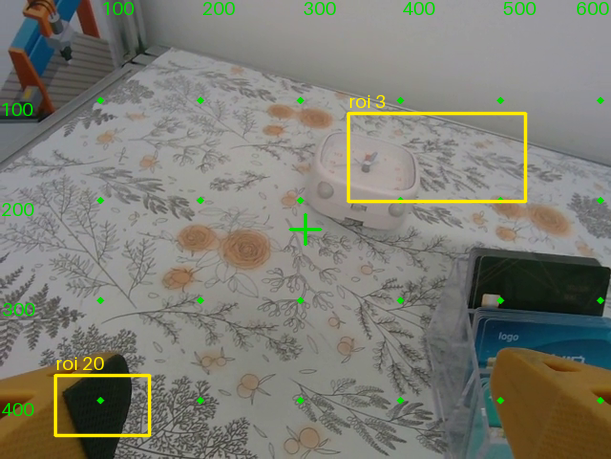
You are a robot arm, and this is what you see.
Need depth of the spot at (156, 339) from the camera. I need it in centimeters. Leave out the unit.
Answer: 24.5
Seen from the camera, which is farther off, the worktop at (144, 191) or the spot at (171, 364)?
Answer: worktop at (144, 191)
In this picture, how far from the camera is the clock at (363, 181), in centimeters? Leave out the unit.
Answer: 30.9
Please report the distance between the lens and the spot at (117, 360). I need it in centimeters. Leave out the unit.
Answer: 9.0
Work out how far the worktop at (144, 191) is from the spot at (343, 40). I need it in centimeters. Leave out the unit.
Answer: 33.5
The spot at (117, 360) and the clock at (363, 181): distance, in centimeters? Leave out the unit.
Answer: 25.0
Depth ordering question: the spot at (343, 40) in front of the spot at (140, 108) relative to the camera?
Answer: no
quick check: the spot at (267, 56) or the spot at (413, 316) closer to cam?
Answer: spot at (413, 316)
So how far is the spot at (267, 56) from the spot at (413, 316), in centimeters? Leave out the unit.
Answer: 43.4
